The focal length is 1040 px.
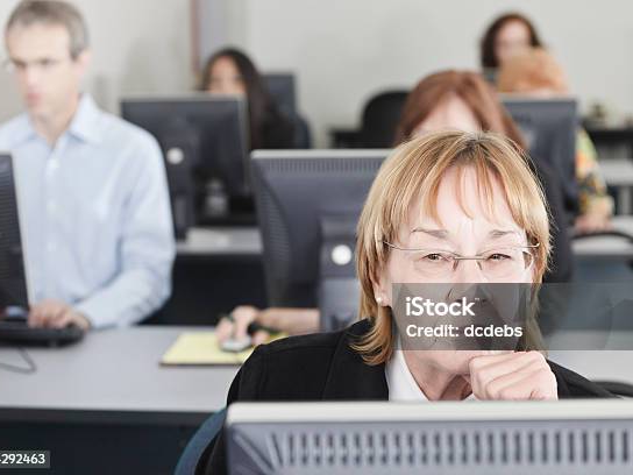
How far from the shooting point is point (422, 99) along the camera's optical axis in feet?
8.14

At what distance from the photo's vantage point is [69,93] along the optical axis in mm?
2736

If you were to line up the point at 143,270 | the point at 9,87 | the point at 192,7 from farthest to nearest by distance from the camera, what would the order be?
the point at 192,7
the point at 9,87
the point at 143,270

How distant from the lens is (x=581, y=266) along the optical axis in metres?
3.38

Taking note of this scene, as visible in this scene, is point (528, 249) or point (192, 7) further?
point (192, 7)

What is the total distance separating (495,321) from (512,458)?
170 mm

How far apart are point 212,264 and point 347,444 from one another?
116 inches

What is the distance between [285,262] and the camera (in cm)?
202

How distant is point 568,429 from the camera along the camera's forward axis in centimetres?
61

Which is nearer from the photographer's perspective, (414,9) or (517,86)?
(517,86)

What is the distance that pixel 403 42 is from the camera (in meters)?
6.94

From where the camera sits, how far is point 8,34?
2.66m

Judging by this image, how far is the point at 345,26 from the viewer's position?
6967 mm

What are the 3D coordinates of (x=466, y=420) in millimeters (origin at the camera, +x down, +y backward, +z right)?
(107, -607, 88)

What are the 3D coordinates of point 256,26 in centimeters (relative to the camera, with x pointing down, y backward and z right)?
(-143, -703, -41)

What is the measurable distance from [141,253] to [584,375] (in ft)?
6.37

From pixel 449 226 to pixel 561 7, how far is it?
6.04 meters

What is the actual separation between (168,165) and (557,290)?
2775mm

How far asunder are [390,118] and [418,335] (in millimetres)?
3783

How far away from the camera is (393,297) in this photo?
0.82m

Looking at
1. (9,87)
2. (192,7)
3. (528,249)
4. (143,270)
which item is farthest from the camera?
(192,7)

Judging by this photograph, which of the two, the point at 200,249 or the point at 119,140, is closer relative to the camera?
the point at 119,140

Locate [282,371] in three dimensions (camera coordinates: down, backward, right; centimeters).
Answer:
(15, -118, -4)
